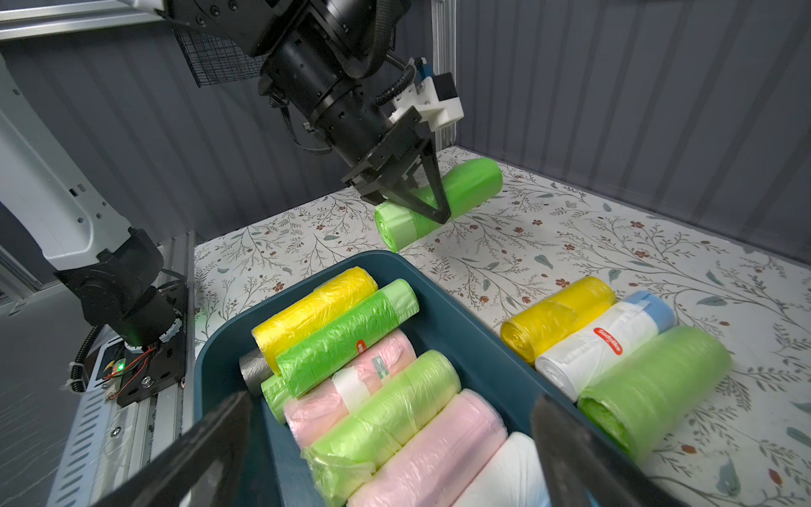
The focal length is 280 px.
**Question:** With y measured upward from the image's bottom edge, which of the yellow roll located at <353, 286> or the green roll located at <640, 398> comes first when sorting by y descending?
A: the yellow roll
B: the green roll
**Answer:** A

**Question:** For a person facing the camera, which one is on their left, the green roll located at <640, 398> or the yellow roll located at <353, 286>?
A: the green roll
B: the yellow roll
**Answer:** A

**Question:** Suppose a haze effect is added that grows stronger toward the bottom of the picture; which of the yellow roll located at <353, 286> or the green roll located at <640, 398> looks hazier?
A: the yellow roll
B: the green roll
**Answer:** B

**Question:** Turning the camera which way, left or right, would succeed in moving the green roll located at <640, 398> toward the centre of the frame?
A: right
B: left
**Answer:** A

